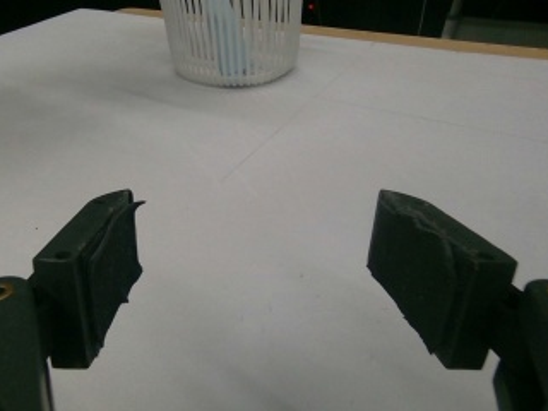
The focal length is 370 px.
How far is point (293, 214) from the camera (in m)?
0.204
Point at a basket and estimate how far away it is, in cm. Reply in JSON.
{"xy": [233, 43], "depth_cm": 30.2}
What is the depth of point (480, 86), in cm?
30.0
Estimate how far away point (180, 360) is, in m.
0.147
